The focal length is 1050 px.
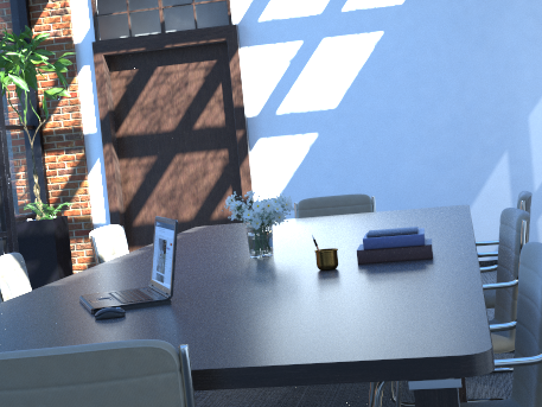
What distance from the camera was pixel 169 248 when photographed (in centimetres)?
364

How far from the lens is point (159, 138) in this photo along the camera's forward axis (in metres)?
9.96

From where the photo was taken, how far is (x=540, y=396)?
3.04 meters

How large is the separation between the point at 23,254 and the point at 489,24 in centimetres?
449

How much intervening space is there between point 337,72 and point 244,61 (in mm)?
866

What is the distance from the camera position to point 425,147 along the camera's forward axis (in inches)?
373

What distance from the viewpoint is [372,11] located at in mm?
9472

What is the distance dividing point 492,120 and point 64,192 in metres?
4.06

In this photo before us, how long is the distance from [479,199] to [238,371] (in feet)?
23.9

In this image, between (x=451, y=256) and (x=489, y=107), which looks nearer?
(x=451, y=256)

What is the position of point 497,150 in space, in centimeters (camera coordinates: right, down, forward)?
(201, -47, 938)

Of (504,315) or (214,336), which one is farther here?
(504,315)

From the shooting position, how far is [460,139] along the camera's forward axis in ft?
30.9

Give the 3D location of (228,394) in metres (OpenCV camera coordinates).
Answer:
(-0.23, 1.03, 5.66)

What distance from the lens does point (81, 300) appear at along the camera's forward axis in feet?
12.4

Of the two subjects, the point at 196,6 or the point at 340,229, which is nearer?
the point at 340,229

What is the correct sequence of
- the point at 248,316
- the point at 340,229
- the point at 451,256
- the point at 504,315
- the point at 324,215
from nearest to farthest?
the point at 248,316 < the point at 451,256 < the point at 504,315 < the point at 340,229 < the point at 324,215

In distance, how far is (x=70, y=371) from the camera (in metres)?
2.25

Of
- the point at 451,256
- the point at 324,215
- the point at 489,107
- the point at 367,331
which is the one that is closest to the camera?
the point at 367,331

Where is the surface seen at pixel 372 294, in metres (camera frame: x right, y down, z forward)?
(0.32, 0.29, 3.35)

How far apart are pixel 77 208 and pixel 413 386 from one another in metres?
7.90

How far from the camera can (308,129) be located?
380 inches

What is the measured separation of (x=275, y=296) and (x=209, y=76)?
6.51m
